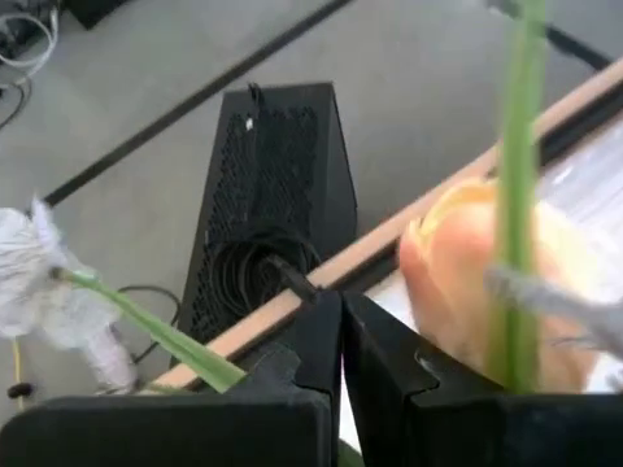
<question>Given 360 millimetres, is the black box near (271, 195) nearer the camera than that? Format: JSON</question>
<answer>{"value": false}</answer>
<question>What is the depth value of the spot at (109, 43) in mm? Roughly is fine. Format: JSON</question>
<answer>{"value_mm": 2032}</answer>
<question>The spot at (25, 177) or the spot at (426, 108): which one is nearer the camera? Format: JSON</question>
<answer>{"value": "spot at (426, 108)"}</answer>
